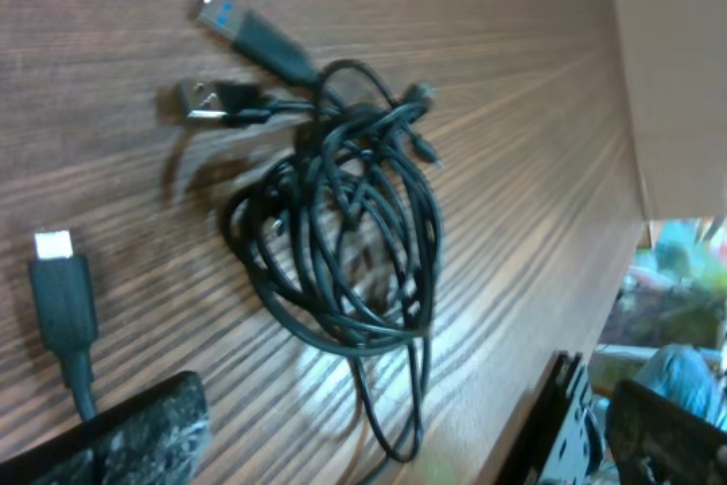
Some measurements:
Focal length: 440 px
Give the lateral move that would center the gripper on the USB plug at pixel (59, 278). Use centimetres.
Left: 9.1 cm.

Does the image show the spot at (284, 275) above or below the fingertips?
Above.

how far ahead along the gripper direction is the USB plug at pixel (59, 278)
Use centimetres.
Around 2.6 cm.

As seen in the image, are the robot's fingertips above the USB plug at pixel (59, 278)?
No.

